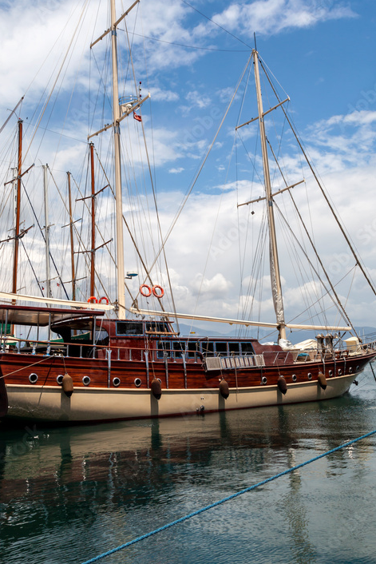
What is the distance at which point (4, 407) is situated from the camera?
71.3 feet

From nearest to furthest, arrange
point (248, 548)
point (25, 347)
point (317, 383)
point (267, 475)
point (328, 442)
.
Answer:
point (248, 548)
point (267, 475)
point (328, 442)
point (25, 347)
point (317, 383)

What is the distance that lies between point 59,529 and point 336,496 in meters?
6.85

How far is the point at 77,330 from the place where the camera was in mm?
25806

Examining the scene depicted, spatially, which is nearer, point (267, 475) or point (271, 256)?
point (267, 475)

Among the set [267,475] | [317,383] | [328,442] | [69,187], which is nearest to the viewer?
[267,475]

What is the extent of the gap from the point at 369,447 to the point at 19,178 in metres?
33.0

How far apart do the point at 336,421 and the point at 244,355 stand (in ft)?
23.1

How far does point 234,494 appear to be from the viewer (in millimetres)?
12665

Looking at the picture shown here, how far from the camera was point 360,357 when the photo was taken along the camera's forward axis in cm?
3960

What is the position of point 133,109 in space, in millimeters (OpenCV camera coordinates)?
(-3495, -11119, 28937)

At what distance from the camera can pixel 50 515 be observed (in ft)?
37.0

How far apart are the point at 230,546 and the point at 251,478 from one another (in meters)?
4.63

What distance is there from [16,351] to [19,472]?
28.1ft

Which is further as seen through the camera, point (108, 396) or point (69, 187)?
point (69, 187)

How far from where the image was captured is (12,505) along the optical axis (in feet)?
39.9

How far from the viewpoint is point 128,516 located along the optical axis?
1121cm

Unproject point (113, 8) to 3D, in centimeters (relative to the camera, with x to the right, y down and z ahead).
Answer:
(-491, -1814, 2921)

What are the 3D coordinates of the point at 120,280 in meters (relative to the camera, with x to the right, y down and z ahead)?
(-4.00, -0.14, 27.17)

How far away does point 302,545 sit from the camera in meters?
9.66

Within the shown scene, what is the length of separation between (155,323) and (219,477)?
13.8 meters

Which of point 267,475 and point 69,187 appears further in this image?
point 69,187

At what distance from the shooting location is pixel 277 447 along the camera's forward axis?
18397 mm
